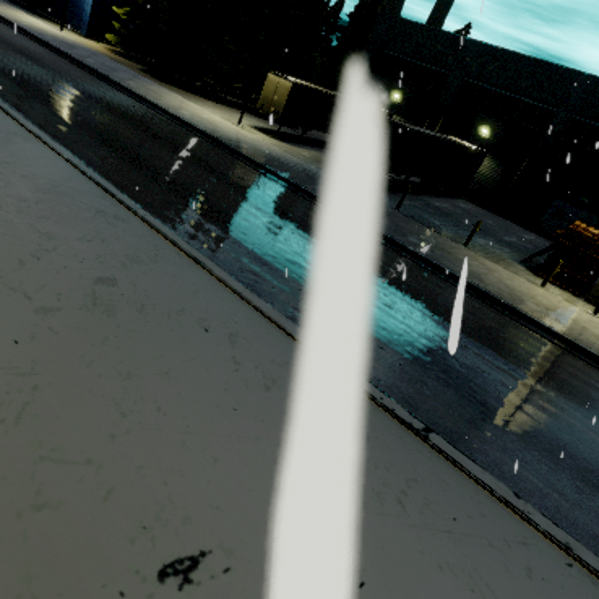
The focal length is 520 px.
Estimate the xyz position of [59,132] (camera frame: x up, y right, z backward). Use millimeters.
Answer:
(5926, -8519, -17367)

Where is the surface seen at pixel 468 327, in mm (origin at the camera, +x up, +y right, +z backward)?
(-832, 4821, -16349)

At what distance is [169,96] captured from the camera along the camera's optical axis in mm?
32068

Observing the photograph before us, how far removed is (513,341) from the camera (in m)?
16.8

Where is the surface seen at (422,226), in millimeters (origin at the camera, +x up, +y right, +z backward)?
(3426, 5581, -25897)

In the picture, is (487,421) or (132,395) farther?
(487,421)

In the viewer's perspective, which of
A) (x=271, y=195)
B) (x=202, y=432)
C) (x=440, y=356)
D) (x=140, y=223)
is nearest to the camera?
(x=202, y=432)

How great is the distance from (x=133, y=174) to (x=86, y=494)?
17199mm

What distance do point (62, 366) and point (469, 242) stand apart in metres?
28.4

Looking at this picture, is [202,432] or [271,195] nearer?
[202,432]

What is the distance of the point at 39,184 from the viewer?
1621mm

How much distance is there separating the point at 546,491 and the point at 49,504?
10.9 meters

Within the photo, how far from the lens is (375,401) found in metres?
1.30

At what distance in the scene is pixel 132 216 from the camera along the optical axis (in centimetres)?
170

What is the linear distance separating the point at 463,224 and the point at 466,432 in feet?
75.8

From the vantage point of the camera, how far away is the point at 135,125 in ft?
74.6

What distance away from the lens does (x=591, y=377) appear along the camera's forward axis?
1678cm

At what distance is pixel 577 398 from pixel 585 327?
271 inches

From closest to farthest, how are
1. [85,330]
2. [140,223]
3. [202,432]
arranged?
1. [202,432]
2. [85,330]
3. [140,223]

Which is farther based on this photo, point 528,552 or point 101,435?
point 528,552

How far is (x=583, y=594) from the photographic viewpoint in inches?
40.2

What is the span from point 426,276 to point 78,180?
18.3 m

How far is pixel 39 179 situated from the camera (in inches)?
65.2
